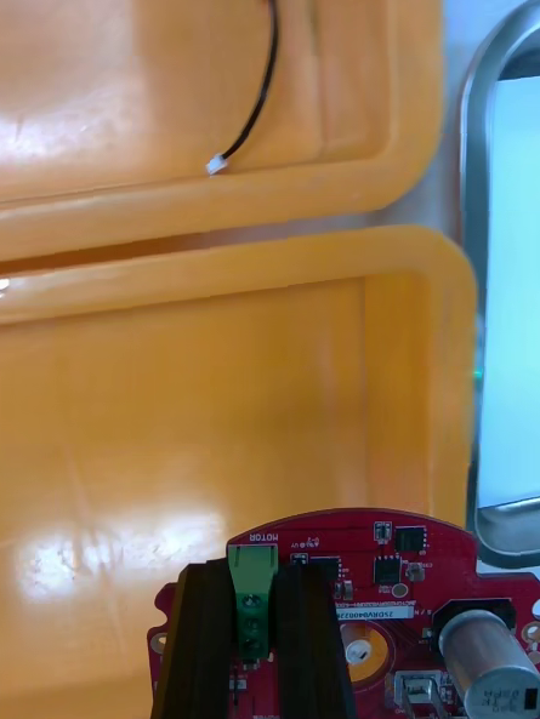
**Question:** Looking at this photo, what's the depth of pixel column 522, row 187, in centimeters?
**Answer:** Looks like 21.6 cm.

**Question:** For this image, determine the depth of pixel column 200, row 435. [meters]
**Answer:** Approximately 0.234 m.

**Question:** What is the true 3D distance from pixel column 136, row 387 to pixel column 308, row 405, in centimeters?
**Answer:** Close to 8.3 cm.

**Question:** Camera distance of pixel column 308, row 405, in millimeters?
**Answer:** I'd say 236 mm.

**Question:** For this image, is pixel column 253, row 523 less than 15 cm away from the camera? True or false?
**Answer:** false

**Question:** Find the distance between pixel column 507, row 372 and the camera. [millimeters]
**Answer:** It's about 244 mm away.

